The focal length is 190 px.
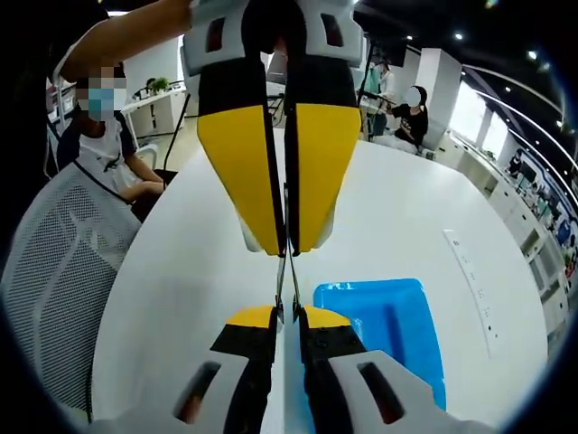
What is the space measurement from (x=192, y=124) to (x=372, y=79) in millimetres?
3079

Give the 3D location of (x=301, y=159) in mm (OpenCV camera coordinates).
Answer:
(3, -17, 52)

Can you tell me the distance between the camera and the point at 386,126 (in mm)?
2138

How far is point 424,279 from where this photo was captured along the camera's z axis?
22.9cm

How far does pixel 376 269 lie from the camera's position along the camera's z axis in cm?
23.8

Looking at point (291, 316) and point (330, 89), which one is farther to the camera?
point (291, 316)

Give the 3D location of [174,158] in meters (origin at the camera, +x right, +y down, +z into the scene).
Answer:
(-1.390, -0.742, 1.888)

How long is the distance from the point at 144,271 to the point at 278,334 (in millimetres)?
186

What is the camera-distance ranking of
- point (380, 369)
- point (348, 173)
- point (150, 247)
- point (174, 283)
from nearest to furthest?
point (380, 369) → point (174, 283) → point (150, 247) → point (348, 173)

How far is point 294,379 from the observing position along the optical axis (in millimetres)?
135

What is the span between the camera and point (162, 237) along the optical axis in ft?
0.77

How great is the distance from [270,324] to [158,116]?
3.63 meters

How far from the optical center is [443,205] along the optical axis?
1.295 ft

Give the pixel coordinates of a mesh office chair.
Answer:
(63, 272)

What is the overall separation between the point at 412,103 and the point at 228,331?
2.14 meters

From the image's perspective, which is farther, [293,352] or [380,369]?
[293,352]

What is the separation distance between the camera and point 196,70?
0.148ft

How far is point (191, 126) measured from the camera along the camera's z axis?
9.181ft
